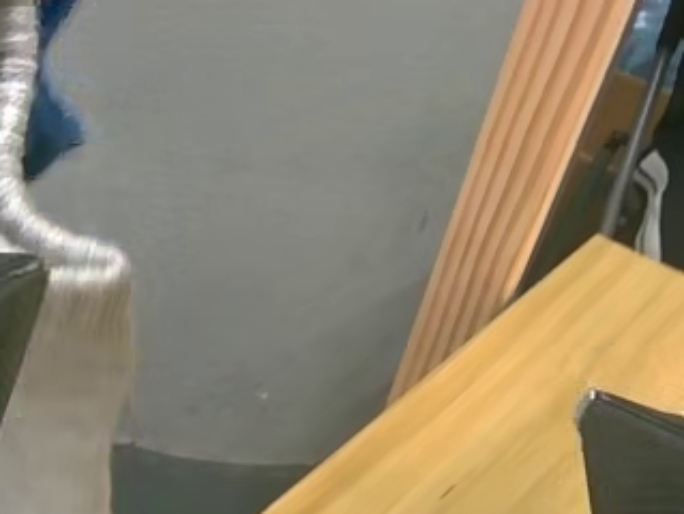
Give me the range from the camera to the point at (633,358). I need it in inches. Just the number. -> 19.7
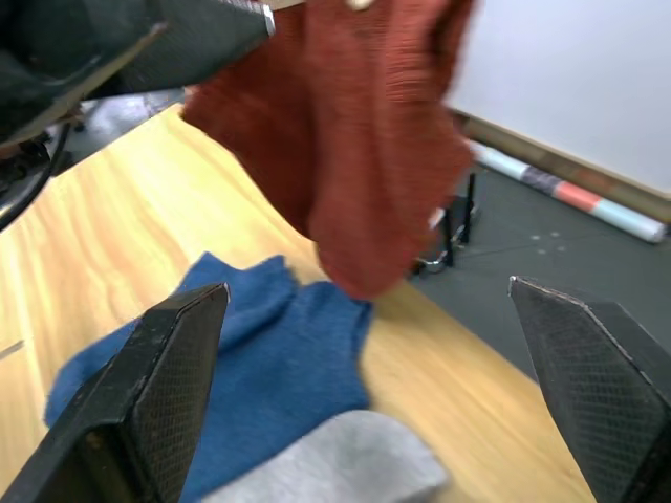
Give me the range from the camera to the point at (518,477). I need it in inches. Just the number. -> 7.6
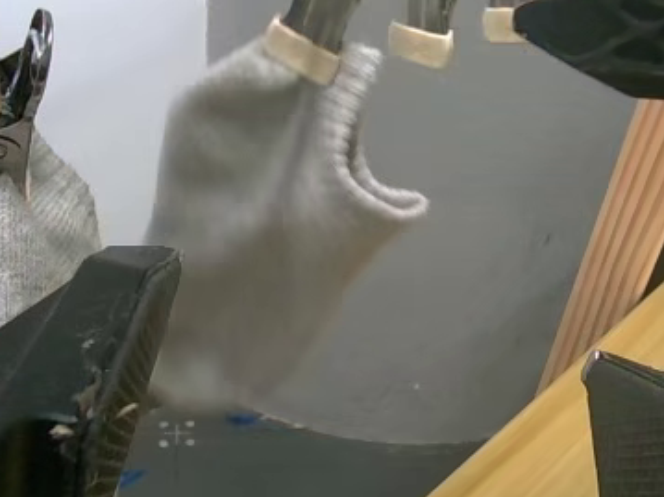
Give me the range from the camera to the point at (61,455). I need it in inches. Just the number. -> 2.5
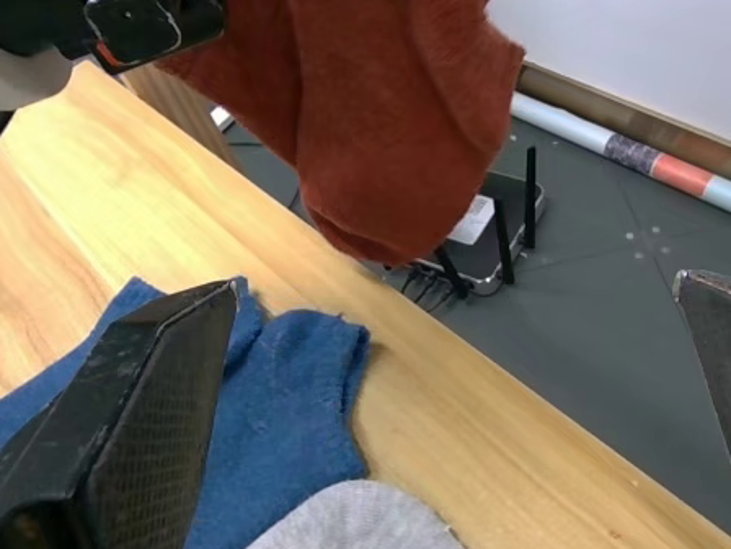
Give me the range from the camera to the point at (359,428). I need it in inches. Just the number. -> 11.2
